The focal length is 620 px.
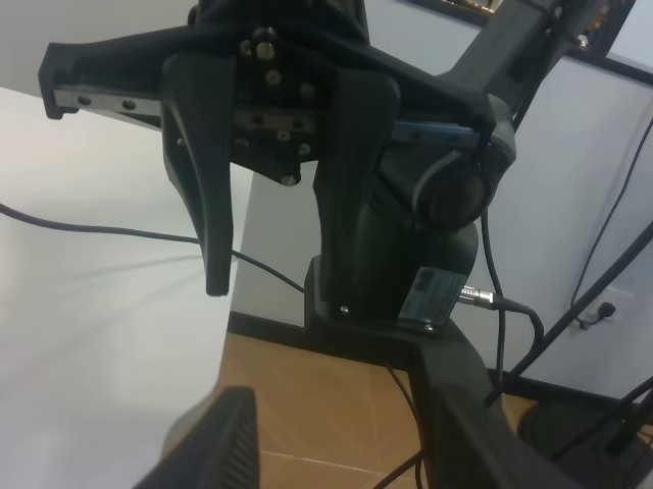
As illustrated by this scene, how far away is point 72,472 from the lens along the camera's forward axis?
30.0 cm

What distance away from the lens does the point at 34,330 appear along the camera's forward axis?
13.73 inches

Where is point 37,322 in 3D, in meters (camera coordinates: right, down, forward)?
(-0.167, 0.042, 0.354)

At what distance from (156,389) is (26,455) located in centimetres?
7.6

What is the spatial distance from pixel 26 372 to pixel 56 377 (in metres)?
0.015

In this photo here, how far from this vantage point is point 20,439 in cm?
30.1

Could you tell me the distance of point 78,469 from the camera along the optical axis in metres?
0.302

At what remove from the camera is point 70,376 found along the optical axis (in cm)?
33.6

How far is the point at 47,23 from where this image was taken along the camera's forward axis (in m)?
1.122

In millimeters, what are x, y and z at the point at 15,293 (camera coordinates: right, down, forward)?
(-184, 26, 363)

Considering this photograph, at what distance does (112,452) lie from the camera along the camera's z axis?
0.316 meters

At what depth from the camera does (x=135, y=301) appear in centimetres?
39.8

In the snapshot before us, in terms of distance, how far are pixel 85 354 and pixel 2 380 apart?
44 millimetres

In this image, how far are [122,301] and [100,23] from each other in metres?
0.913

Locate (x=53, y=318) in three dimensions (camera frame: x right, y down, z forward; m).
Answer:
(-0.161, 0.040, 0.361)

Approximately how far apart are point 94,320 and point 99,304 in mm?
15

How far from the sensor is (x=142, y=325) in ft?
1.263
